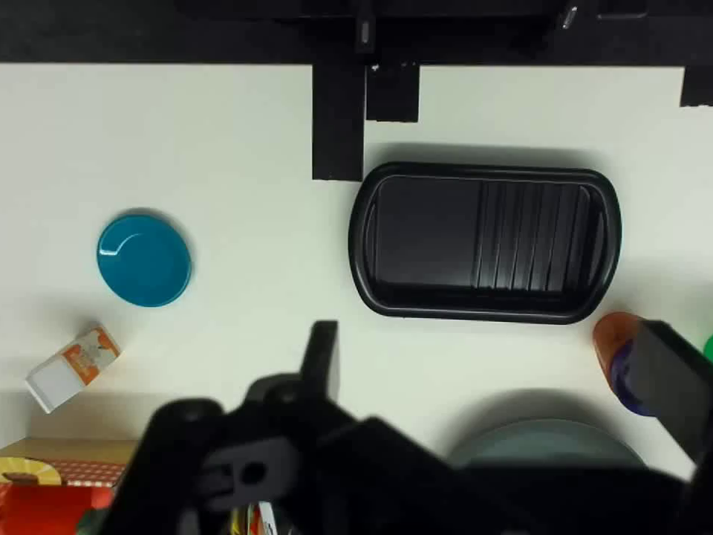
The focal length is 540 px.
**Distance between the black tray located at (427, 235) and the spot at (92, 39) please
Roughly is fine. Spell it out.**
eighty-three centimetres

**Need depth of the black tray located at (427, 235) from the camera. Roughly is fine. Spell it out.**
fifty-four centimetres

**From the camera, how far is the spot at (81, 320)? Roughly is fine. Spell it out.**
sixty-one centimetres

